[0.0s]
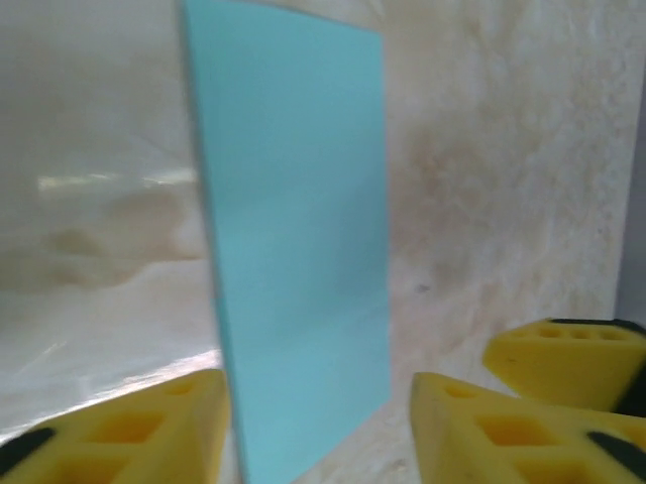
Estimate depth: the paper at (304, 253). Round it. It's roughly 17 cm from the lens.
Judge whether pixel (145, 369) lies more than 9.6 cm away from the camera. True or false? True.
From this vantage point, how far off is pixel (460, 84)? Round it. It's roughly 23 cm from the lens.
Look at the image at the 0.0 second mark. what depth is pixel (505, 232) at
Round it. Close to 29 cm.
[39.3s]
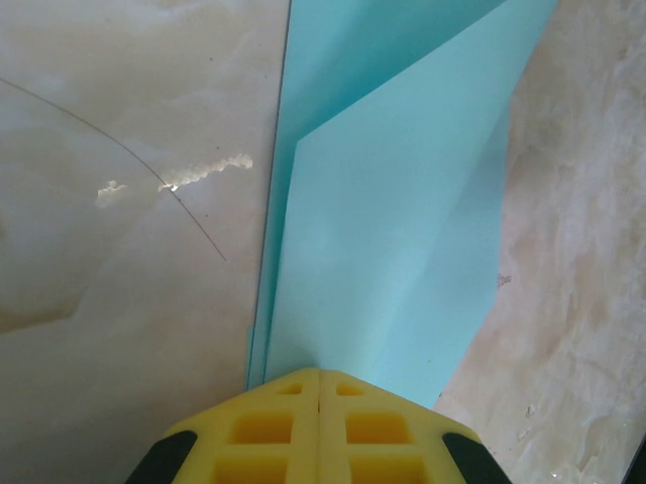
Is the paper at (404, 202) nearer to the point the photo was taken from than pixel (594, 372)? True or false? True.
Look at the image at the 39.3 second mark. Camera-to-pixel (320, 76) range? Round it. 9 cm.
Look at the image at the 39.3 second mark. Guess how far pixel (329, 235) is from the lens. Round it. 9 cm.
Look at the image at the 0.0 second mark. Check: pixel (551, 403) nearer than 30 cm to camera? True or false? True.
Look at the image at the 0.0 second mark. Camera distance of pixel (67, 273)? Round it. It's about 11 cm away.
